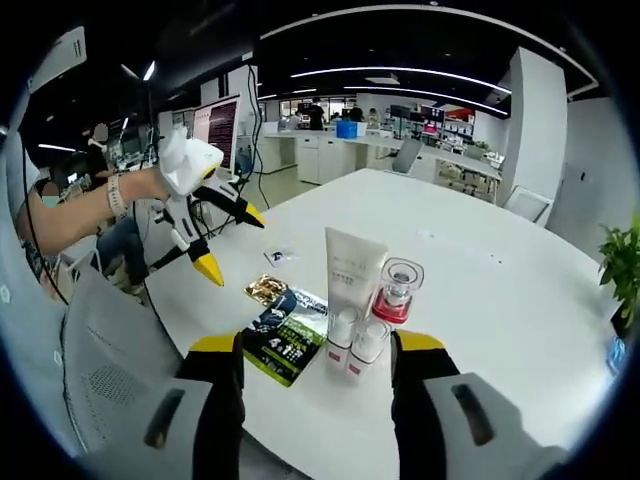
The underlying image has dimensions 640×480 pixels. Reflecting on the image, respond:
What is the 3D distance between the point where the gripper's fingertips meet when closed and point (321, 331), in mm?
185

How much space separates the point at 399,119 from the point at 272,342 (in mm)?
5527

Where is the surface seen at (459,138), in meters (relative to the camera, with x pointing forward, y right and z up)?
(3.914, 3.511, 2.515)

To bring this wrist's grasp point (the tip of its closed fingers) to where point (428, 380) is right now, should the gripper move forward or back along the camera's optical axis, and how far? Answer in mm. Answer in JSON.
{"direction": "back", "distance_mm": 72}

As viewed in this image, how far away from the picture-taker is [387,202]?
28.06 inches

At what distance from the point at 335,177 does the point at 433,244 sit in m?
2.460

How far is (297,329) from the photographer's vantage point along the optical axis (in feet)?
0.965

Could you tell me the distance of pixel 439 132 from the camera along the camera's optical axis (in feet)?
12.063

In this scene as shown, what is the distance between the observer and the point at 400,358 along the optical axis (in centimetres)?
7.5

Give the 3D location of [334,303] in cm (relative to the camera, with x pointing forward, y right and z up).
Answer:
(21.2, 1.7, -6.6)

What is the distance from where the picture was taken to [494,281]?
35.5 cm

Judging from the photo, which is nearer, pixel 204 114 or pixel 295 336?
pixel 295 336

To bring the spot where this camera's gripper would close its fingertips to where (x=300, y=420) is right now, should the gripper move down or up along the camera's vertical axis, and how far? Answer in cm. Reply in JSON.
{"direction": "down", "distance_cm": 15.8}

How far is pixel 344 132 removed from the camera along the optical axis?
8.258ft

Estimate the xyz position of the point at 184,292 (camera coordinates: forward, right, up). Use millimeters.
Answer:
(351, -266, -105)

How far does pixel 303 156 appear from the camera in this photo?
296.3 centimetres

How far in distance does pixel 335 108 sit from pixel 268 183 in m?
3.572

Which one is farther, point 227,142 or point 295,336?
point 227,142

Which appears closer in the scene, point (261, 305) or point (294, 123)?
point (261, 305)

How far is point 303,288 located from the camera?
37.4 centimetres

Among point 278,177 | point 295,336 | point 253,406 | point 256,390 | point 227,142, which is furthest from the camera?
point 278,177

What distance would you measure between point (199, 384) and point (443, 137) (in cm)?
545.1

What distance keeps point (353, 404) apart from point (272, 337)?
151 mm

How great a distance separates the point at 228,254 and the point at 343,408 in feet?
1.300

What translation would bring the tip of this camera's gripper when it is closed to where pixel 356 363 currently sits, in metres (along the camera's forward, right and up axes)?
(0.061, 0.029, -0.073)

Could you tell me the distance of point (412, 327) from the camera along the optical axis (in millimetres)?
292

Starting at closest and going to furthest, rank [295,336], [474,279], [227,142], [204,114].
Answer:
[295,336] → [474,279] → [227,142] → [204,114]
